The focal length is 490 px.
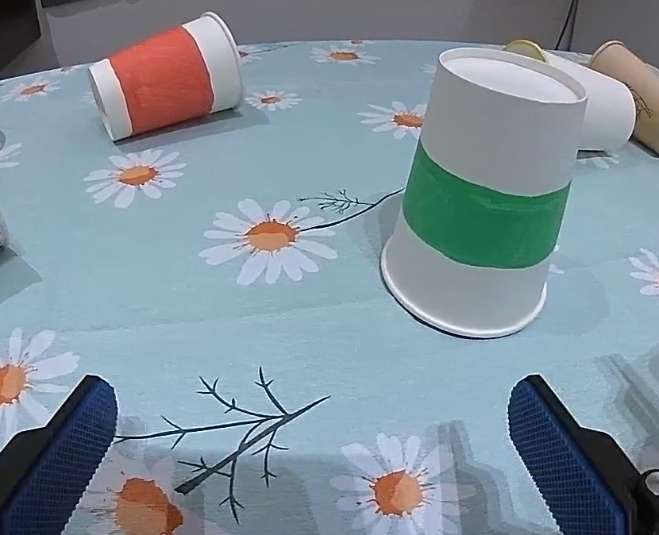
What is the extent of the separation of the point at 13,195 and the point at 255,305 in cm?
17.5

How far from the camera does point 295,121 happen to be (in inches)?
12.45

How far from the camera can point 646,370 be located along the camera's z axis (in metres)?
0.17

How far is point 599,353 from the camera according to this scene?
175 mm

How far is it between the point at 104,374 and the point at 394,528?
11.1 cm

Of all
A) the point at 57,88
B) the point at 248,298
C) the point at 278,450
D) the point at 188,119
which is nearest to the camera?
the point at 278,450

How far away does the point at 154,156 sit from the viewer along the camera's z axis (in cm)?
27.7

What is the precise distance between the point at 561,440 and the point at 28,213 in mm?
264

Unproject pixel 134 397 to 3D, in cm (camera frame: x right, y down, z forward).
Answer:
(-6.6, 4.5, 15.4)

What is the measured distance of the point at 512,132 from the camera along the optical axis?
0.445 ft

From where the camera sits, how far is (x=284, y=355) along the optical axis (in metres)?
0.17

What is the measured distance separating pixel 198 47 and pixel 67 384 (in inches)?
8.52

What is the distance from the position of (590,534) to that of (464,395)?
0.306 ft

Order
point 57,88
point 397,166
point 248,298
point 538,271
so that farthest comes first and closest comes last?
point 57,88 → point 397,166 → point 248,298 → point 538,271

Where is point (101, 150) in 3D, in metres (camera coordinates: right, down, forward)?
(-0.147, -0.074, 0.284)

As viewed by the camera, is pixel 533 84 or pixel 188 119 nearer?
pixel 533 84

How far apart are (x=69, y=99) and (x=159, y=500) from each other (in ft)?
1.16

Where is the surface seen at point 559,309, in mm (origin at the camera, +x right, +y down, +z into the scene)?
(99, 19, 193)

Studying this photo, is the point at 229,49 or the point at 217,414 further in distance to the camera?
the point at 229,49

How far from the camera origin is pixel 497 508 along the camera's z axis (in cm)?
12.9

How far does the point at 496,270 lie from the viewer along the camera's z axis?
0.537ft

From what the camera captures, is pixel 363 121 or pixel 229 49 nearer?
pixel 229 49

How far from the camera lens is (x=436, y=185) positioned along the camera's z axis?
16.0 centimetres
